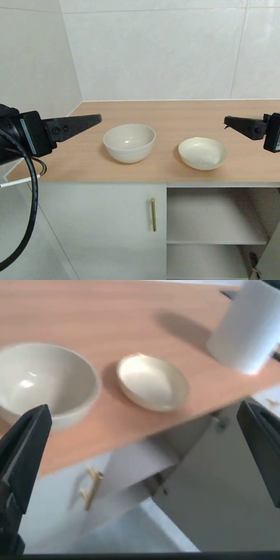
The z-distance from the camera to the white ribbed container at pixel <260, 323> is 533 mm.
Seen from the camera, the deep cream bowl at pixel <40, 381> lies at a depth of 387 mm.
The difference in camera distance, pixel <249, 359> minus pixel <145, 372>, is 78 mm.
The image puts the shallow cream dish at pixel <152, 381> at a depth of 496 mm.
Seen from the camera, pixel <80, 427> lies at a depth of 373 mm.
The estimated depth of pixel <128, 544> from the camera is 1011 mm.
